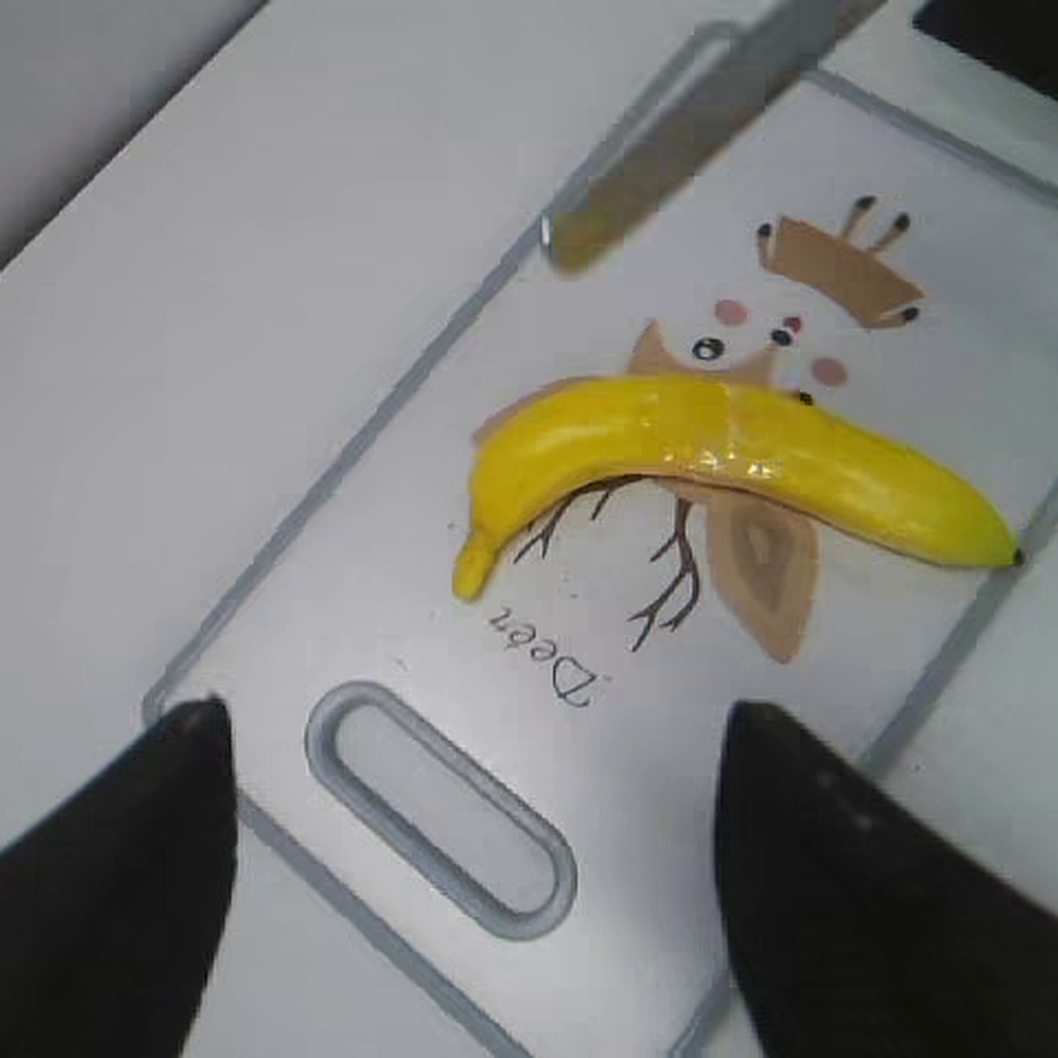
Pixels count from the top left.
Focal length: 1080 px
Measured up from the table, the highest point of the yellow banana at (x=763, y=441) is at 3.7 centimeters.
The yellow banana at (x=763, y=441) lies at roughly 36.5 centimeters from the camera.
